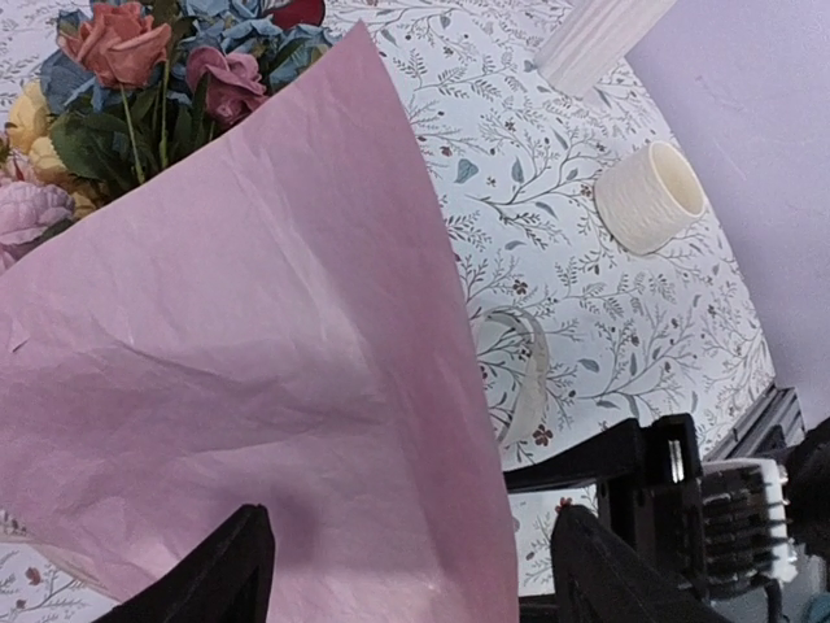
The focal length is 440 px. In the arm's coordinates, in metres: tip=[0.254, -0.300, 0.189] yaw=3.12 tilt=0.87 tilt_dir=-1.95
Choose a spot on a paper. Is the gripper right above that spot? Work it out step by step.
Paper: pixel (249, 331)
Where the gripper would land: (365, 511)
Error right in the image ~ -0.039 m
Error up in the image ~ 0.049 m
Image right, in the arm's axes = (cos(yaw), sin(yaw)) = (cos(3.12), sin(3.12)) = (-1.000, 0.022)
Image up, in the arm's axes = (-sin(yaw), cos(yaw)) = (-0.022, -1.000)
Move = error right * image right + error up * image up = -0.039 * (-1.000, 0.022) + 0.049 * (-0.022, -1.000) = (0.038, -0.050) m
Goal = tip + move = (0.254, -0.300) + (0.038, -0.050) = (0.292, -0.350) m
Distance to move = sqrt(0.038**2 + (-0.050)**2) = 0.063 m
Lined up (within 0.02 m)? 0.063 >= 0.02, so no
